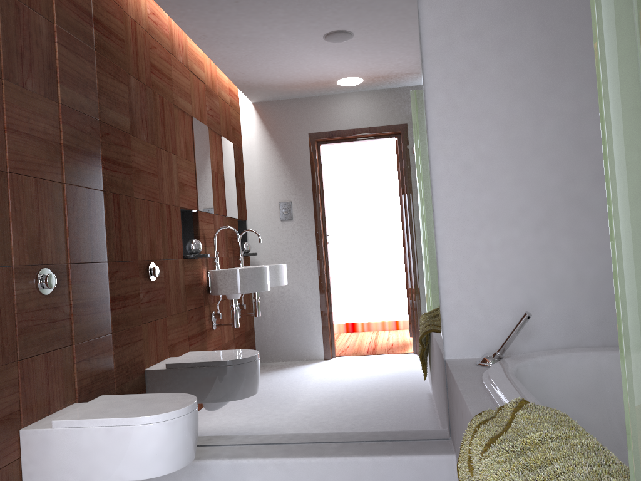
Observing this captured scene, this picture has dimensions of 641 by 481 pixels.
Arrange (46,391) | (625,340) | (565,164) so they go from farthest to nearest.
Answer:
(565,164)
(46,391)
(625,340)

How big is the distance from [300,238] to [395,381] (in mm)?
717

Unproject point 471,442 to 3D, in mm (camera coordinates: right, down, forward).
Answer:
(361, 485, 1332)

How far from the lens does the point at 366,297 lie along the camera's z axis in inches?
91.4

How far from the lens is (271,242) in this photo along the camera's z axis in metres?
2.38

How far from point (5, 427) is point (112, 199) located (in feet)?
3.44

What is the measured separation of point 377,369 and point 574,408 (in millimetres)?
749

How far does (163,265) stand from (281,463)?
3.18 feet

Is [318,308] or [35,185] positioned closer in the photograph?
[35,185]

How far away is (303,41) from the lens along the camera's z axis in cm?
237

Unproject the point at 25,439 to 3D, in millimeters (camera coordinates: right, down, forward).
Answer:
(-975, 656, 1834)

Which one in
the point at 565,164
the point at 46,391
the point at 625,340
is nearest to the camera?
the point at 625,340

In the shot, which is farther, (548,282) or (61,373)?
(548,282)

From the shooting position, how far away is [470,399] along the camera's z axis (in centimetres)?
168

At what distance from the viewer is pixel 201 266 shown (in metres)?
2.42

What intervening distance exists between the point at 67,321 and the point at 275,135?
3.67 feet

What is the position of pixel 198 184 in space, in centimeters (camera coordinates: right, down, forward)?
(-53, -24, 242)

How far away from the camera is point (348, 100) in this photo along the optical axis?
7.70 ft

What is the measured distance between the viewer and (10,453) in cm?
179

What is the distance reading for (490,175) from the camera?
228 cm

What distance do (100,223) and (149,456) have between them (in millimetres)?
1081

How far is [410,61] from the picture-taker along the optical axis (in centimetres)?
231

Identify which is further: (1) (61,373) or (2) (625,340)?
(1) (61,373)
